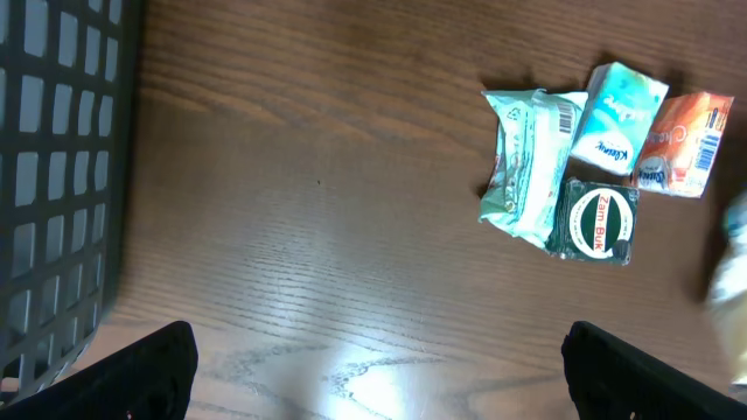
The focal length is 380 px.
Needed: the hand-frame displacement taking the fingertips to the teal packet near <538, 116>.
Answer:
Right 11.9 centimetres; up 1.3 centimetres; forward 20.8 centimetres.
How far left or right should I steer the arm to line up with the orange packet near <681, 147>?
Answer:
Right 22.4 centimetres.
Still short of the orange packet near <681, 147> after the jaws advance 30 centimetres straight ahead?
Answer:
No.
